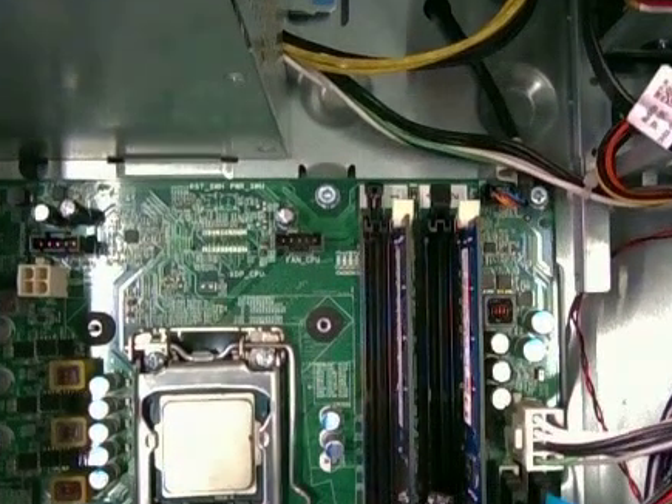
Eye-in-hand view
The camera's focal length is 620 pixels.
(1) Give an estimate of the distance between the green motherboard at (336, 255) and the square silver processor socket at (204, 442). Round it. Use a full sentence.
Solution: The green motherboard and the square silver processor socket are 0.07 m apart.
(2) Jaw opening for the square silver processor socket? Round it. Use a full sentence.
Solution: Width-wise, the square silver processor socket comes in at 0.03 m.
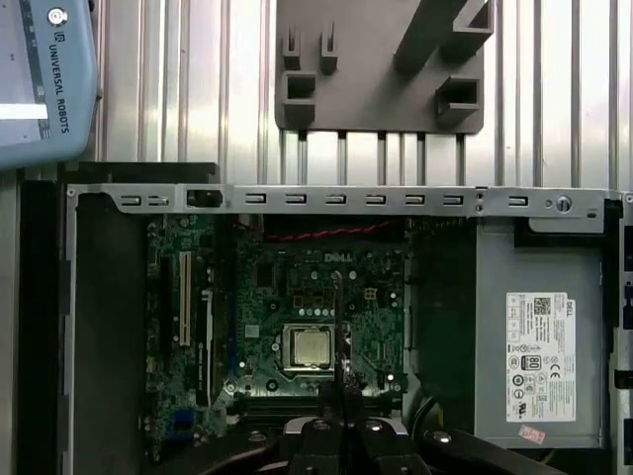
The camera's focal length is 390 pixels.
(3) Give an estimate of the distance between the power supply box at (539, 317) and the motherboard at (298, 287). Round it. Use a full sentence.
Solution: The power supply box and the motherboard are 0.20 m apart.
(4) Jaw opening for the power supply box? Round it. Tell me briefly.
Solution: Width-wise, the power supply box comes in at 0.08 m.
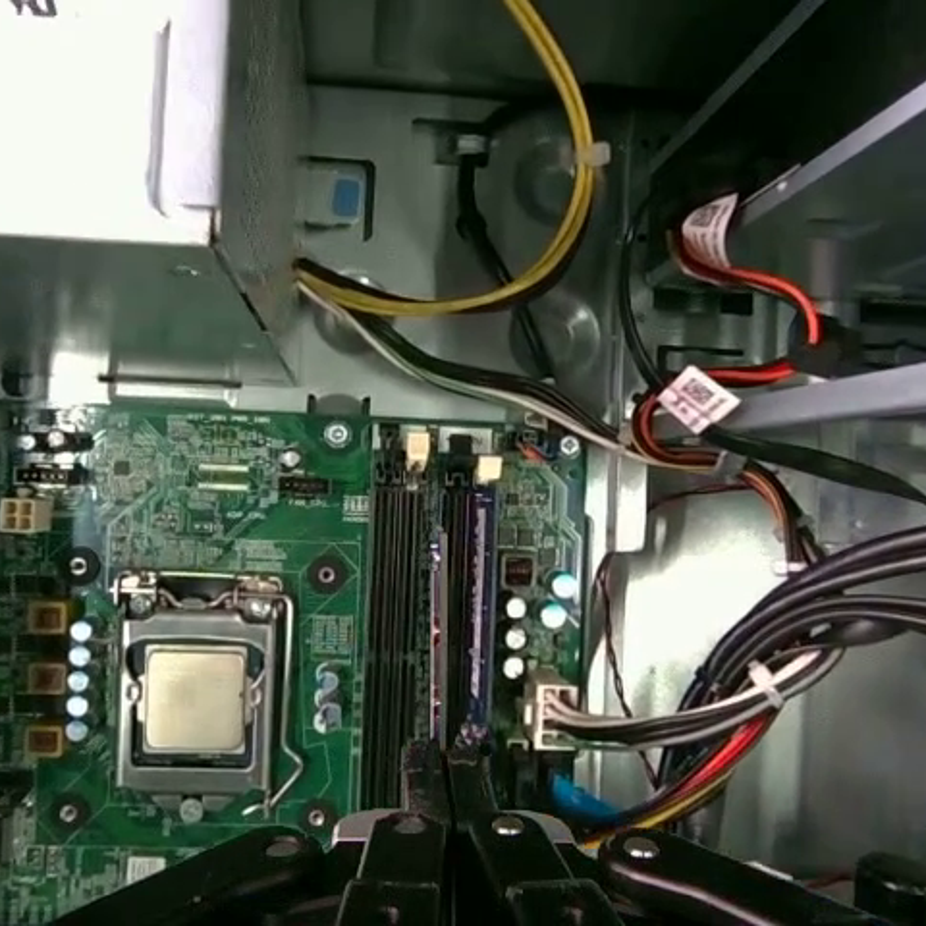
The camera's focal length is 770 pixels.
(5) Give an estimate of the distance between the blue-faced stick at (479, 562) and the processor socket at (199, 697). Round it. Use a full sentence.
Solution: The blue-faced stick and the processor socket are 0.09 m apart.
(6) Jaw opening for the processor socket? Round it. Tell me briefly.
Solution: Width-wise, the processor socket comes in at 0.03 m.
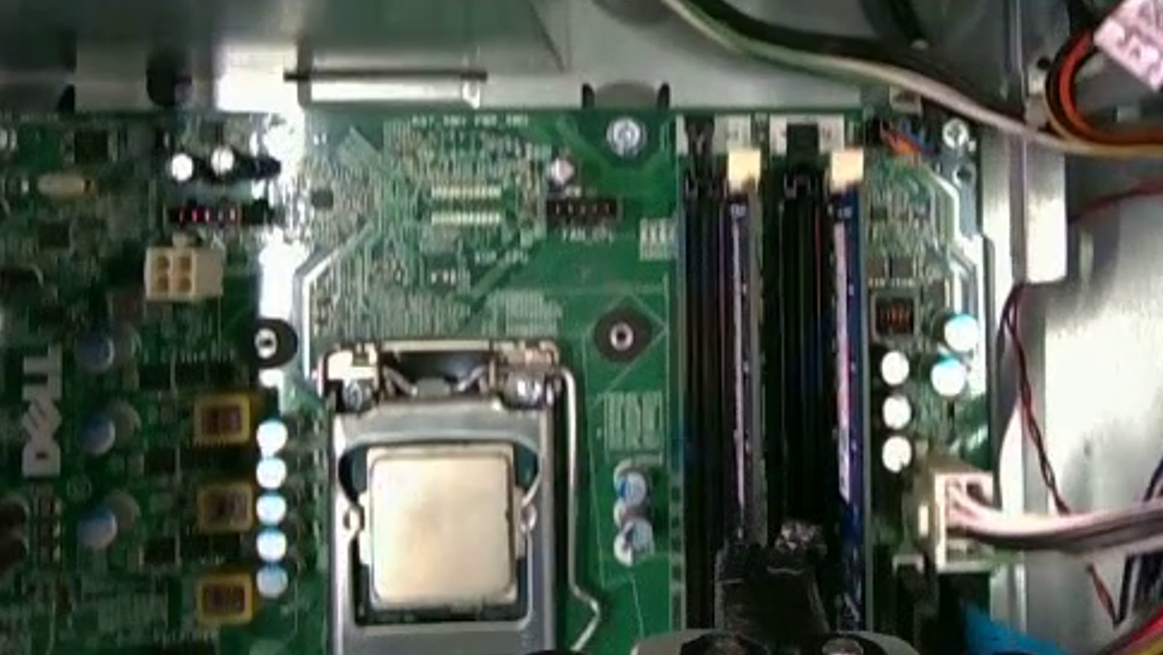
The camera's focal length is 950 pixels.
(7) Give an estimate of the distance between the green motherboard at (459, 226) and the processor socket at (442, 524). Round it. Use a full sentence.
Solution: The green motherboard and the processor socket are 0.06 m apart.
